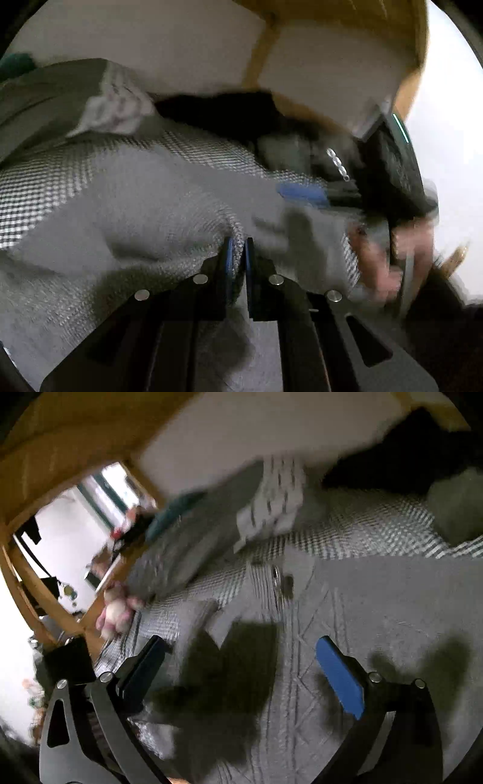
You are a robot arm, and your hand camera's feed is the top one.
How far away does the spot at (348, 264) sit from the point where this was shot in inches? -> 13 inches
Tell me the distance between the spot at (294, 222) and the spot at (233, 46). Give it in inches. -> 53 inches
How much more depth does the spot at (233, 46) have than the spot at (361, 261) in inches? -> 34 inches
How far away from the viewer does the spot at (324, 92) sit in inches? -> 37 inches
